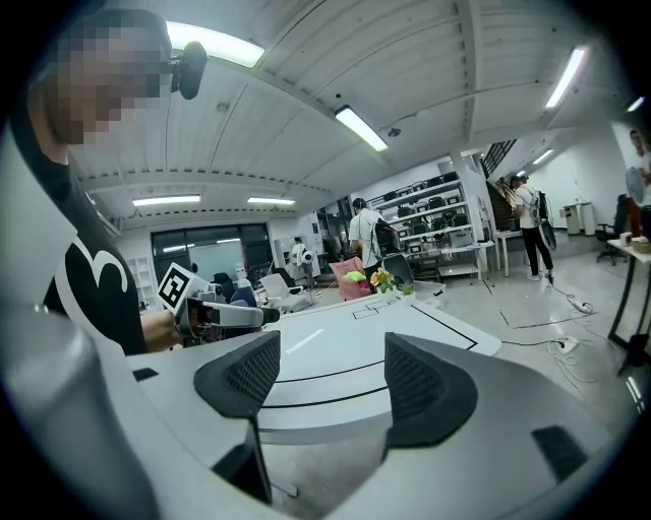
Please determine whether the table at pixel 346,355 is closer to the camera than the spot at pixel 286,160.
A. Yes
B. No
A. Yes
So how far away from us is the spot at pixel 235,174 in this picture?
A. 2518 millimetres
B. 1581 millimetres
A. 2518 millimetres
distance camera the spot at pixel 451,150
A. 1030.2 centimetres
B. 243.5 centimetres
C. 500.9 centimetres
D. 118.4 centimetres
B. 243.5 centimetres
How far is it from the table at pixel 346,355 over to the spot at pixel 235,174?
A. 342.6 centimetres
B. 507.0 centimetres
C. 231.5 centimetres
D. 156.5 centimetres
A. 342.6 centimetres
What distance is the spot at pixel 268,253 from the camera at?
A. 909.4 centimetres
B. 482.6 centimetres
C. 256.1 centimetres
B. 482.6 centimetres
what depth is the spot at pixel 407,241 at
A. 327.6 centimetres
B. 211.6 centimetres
A. 327.6 centimetres
